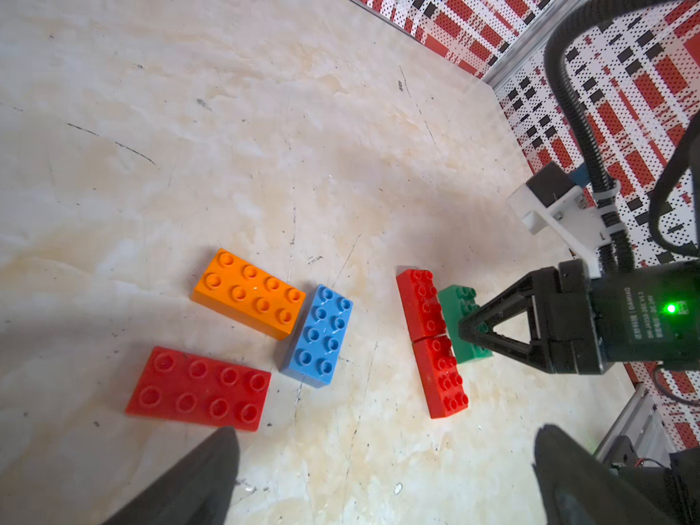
remaining TCP advance to the orange brick at (x=248, y=293) (mm)? No need to be exact. Tell me briefly. Around 108 mm to go.
Closer to the TCP: the blue brick at (x=318, y=335) or the green brick at (x=453, y=310)? Tell me briefly. Looks like the blue brick.
For the next grasp on the orange brick at (x=248, y=293), shift left or shift right? Tell me briefly. Should be left.
